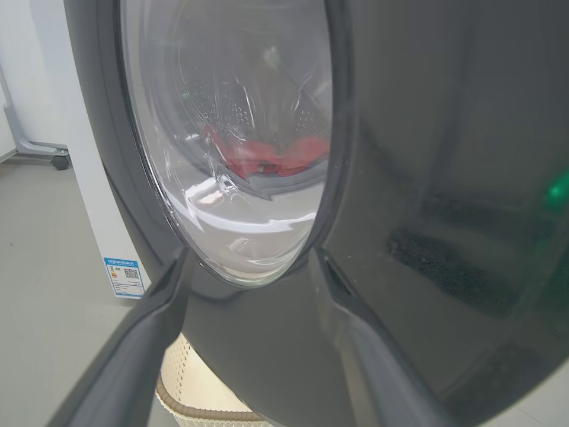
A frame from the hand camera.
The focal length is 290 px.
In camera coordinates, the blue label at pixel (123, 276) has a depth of 523 millimetres.
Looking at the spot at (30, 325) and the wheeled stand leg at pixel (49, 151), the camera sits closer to the spot at (30, 325).
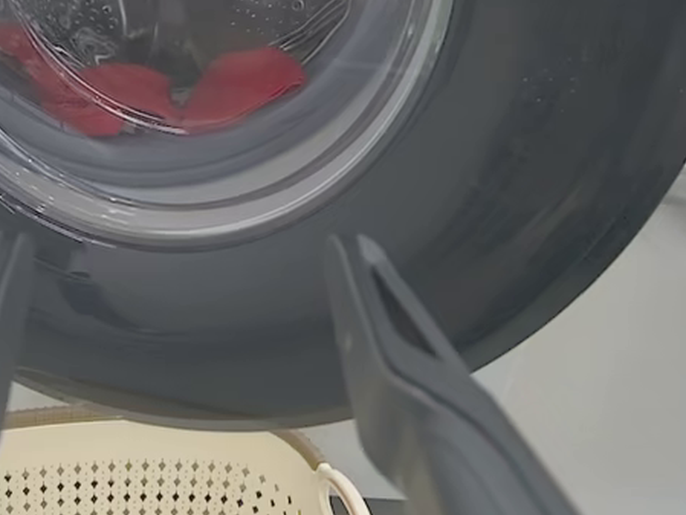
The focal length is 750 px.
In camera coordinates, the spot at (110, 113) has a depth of 448 millimetres.
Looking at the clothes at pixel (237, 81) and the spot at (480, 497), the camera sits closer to the spot at (480, 497).
